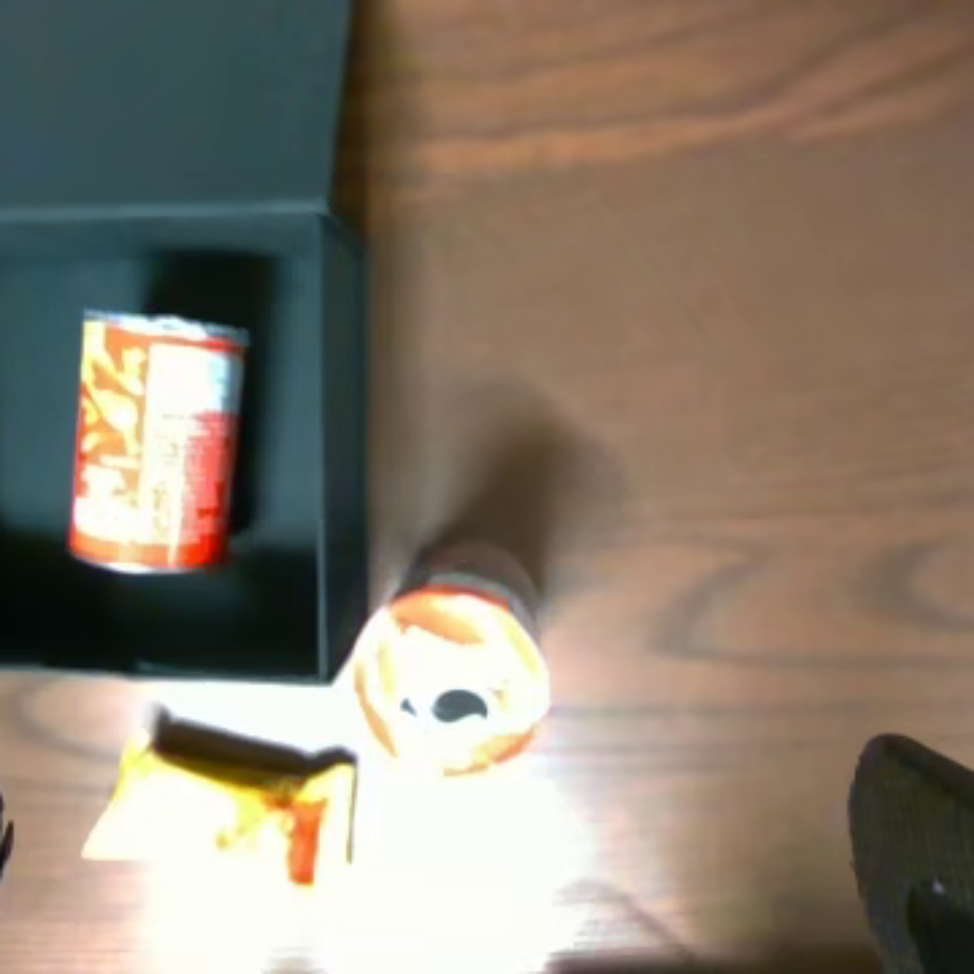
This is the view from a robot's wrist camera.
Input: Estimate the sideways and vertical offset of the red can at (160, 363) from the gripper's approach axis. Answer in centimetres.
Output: left by 10.1 centimeters, then down by 2.9 centimeters
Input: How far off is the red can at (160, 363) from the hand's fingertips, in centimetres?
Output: 28.0 centimeters
